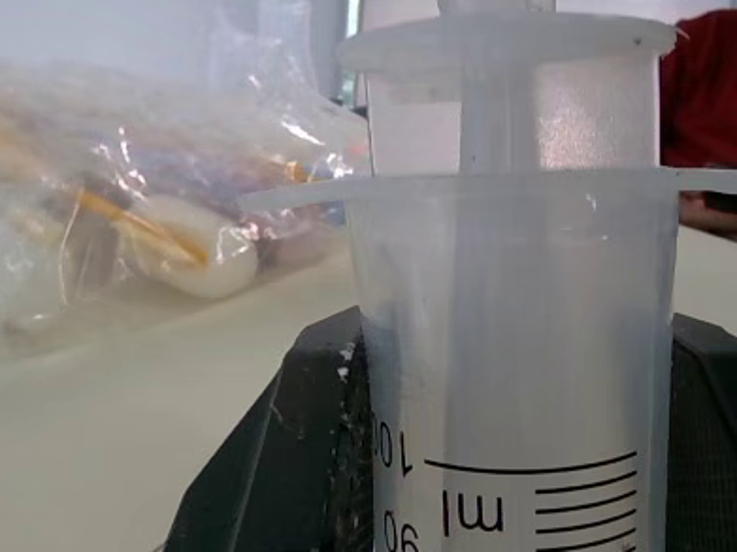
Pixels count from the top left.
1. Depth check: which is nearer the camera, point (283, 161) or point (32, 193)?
Point (32, 193).
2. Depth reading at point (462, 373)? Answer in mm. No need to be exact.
77 mm.
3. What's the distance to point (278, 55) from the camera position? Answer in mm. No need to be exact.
562 mm.
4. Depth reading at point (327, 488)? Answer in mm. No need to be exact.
65 mm.
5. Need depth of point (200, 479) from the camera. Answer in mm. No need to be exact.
69 mm.
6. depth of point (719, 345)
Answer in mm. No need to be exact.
77 mm.
